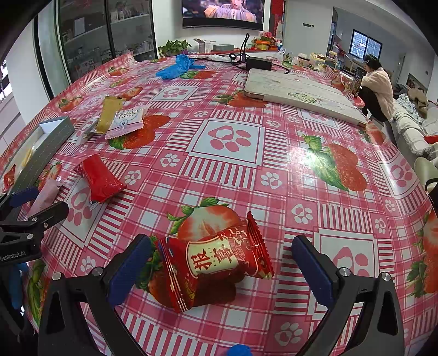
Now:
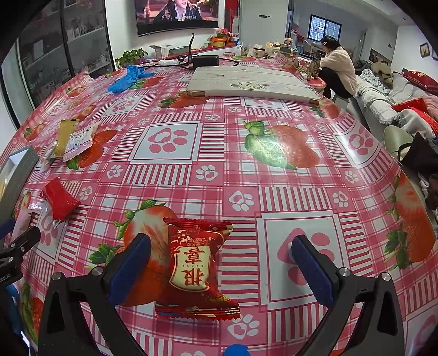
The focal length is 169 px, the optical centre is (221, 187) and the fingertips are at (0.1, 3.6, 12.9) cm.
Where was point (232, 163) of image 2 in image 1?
[295, 175]
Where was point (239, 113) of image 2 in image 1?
[297, 124]
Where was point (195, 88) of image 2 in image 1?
[253, 90]
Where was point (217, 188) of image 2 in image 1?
[281, 198]
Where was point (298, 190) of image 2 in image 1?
[349, 211]
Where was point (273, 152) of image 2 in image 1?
[329, 171]
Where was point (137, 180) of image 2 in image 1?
[196, 174]
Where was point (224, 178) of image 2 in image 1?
[287, 189]
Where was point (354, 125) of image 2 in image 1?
[397, 156]
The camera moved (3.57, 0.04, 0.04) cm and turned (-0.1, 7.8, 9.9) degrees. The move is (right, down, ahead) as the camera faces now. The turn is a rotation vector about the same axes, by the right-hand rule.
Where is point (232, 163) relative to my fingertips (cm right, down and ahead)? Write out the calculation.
Match in image 1: (295, 175)
Lens distortion: too large to triangulate
Depth by eye: about 15.7 cm
Right of the camera = (x - centre x) * depth / focal length = (232 - 221) * 15.7 / 169 = 1.0 cm
Down from the camera = (y - centre y) * depth / focal length = (163 - 187) * 15.7 / 169 = -2.2 cm
From the fingertips = (right, down, depth) - fingertips = (1.0, -2.2, 15.7) - (0.1, 3.6, 12.9) = (0.9, -5.8, 2.8) cm
Would the fingertips close on that exact spot? no
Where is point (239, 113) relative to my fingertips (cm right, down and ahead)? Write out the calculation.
Match in image 1: (297, 124)
Lens distortion: too large to triangulate
Depth by eye: about 21.5 cm
Right of the camera: about 2.5 cm
Down from the camera: about -10.1 cm
From the fingertips = (right, down, depth) - fingertips = (2.5, -10.1, 21.5) - (0.1, 3.6, 12.9) = (2.4, -13.7, 8.6) cm
Would the fingertips close on that exact spot? no
